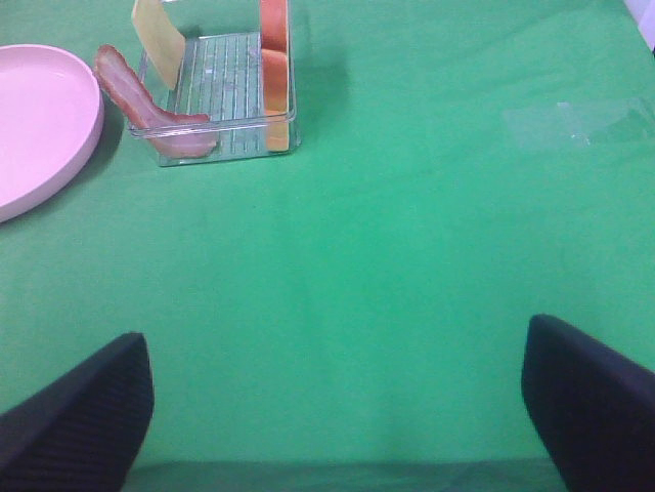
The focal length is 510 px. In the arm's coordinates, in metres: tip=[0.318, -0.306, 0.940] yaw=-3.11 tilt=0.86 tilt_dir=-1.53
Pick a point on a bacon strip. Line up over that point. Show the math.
Bacon strip: at (115, 76)
Going straight down, the gripper lands at: (323, 447)
Offset right in the image: about -0.156 m
Offset up in the image: about 0.253 m
Image right, in the arm's axes = (cos(yaw), sin(yaw)) = (cos(-3.11), sin(-3.11)) = (-1.000, -0.032)
Image up, in the arm's axes = (-sin(yaw), cos(yaw)) = (0.032, -1.000)
Move = offset right * image right + offset up * image up = -0.156 * (-1.000, -0.032) + 0.253 * (0.032, -1.000) = (0.164, -0.248) m
New position = tip + move = (0.318, -0.306) + (0.164, -0.248) = (0.482, -0.554) m
Distance to move = sqrt(0.164^2 + (-0.248)^2) = 0.297 m
Lined up already (within 0.02 m)? 0.297 >= 0.02, so no
